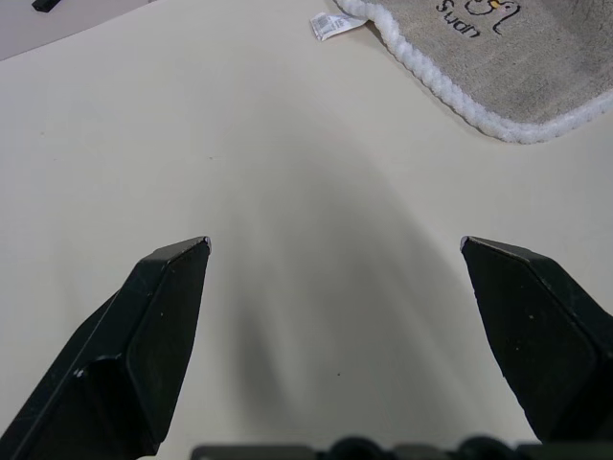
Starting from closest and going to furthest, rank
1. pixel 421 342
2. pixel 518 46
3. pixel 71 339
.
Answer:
pixel 71 339 < pixel 421 342 < pixel 518 46

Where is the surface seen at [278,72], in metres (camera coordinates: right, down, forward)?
(-0.017, -0.099, 0.234)

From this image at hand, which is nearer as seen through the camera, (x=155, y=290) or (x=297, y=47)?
(x=155, y=290)

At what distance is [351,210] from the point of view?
183mm

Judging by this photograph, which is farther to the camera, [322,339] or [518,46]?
[518,46]

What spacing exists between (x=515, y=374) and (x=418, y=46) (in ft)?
0.678

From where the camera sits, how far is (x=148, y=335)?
64 mm

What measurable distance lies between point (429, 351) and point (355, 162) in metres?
0.098

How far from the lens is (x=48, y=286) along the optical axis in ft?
0.607

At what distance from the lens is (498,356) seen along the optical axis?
84mm

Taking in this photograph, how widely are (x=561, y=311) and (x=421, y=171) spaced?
0.437 ft

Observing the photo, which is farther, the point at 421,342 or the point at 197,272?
the point at 421,342

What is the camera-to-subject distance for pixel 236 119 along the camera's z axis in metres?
0.220

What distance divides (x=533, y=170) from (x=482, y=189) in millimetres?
28

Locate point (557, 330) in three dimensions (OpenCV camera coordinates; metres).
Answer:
(0.044, 0.017, 0.065)

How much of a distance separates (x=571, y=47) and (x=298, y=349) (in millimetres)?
220

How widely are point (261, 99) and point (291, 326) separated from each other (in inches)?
5.38

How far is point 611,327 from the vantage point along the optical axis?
0.061 meters

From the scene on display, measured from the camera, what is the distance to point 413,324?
156 millimetres

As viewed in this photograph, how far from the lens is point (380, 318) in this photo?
6.25 inches

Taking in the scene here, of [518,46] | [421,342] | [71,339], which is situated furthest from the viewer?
[518,46]

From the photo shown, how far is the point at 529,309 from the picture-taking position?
0.073 m

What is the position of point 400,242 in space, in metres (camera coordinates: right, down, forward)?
(0.043, 0.005, 0.173)
